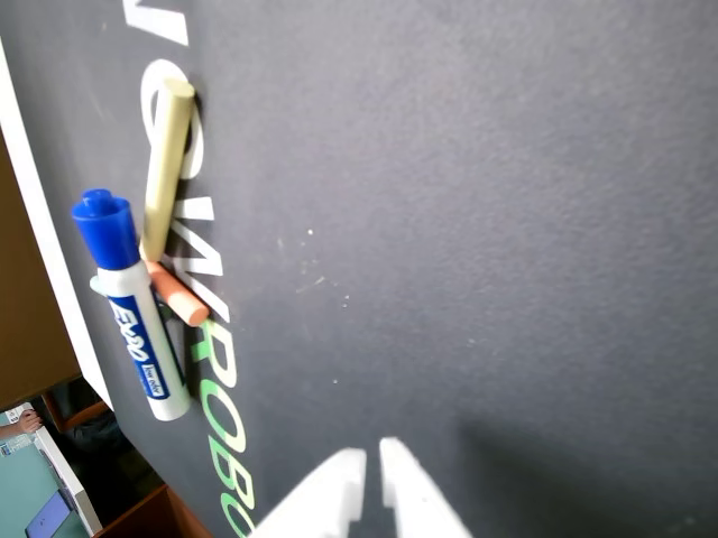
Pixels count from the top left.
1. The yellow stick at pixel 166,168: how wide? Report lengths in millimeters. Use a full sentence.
The physical width of the yellow stick at pixel 166,168 comes out to 10 mm.
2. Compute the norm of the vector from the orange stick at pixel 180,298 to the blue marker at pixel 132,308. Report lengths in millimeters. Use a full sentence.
Going straight from the orange stick at pixel 180,298 to the blue marker at pixel 132,308 covers 18 mm.
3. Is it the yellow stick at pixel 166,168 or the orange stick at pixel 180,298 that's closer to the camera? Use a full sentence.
Between the yellow stick at pixel 166,168 and the orange stick at pixel 180,298, the one more in the foreground is the yellow stick.
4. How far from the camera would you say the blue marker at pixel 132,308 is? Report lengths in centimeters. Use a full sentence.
Looking through the camera, the blue marker at pixel 132,308 is about 15.6 cm away.
